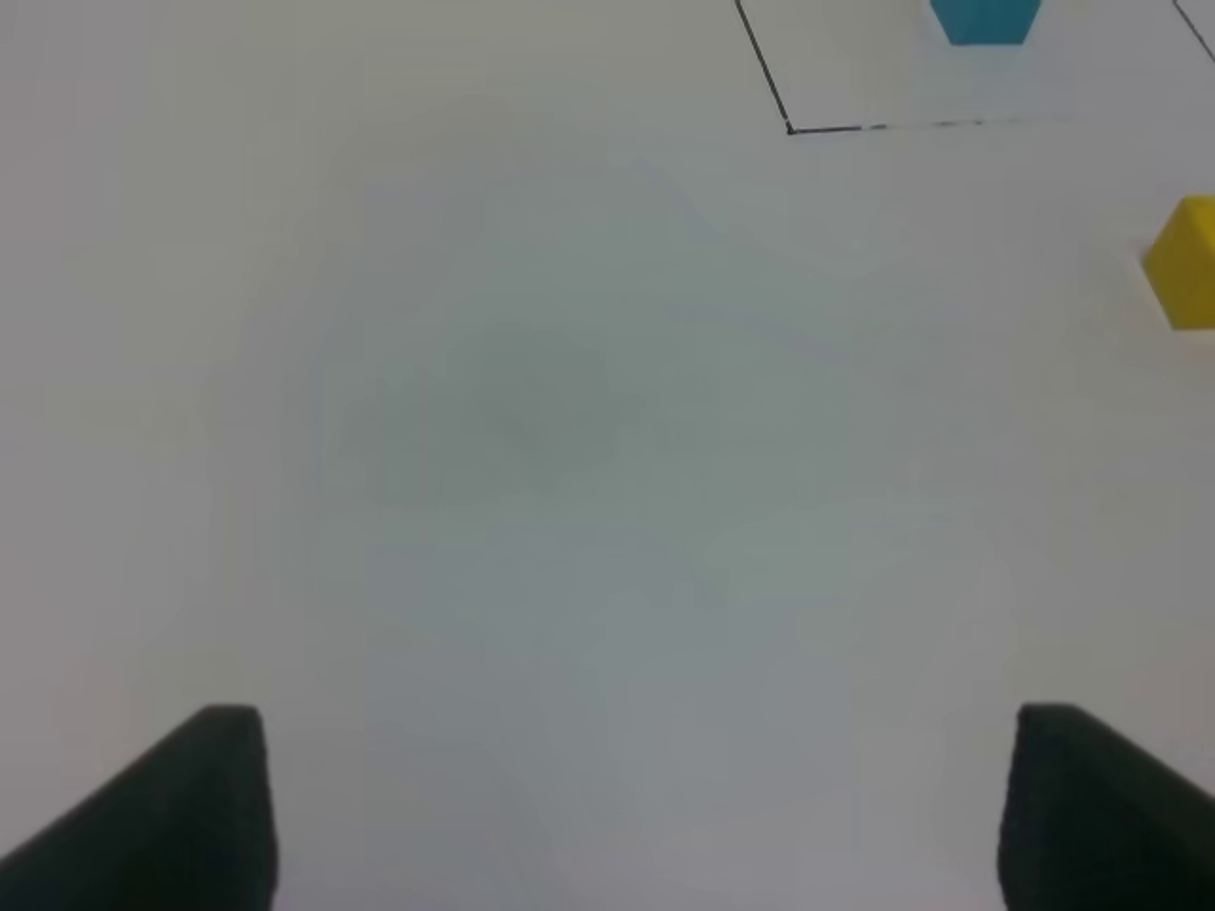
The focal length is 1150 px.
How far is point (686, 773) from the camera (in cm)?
35.5
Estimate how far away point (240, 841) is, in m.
0.115
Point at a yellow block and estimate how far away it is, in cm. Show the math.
Pixel: (1179, 266)
Opposite edges: (1178, 207), (1178, 327)
Apparent size = 327 − 207 = 120 px
Real size ≈ 4.8 cm
Distance from the camera = focal length × real size ÷ apparent size = 1150 × 4.8 ÷ 120 = 46.0 cm
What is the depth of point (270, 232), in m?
0.466
